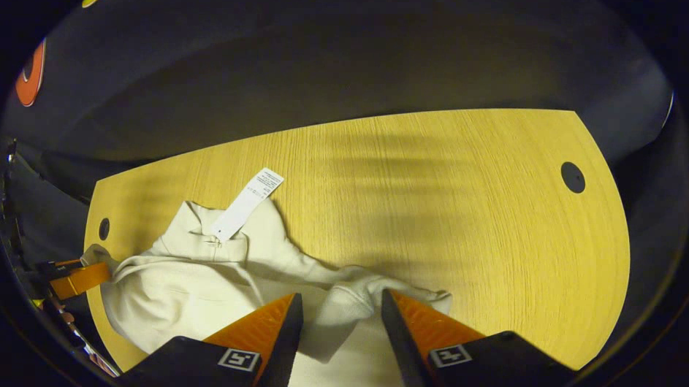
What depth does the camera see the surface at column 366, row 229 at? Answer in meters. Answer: 0.252 m
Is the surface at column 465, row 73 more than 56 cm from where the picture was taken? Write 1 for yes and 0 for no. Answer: 0
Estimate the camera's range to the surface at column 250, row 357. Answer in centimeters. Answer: 6.4 cm
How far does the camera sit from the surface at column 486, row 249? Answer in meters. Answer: 0.223 m
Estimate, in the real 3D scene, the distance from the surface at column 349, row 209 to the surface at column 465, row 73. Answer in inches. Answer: 9.4 in
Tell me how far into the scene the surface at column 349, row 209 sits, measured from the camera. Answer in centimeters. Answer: 26.4 cm
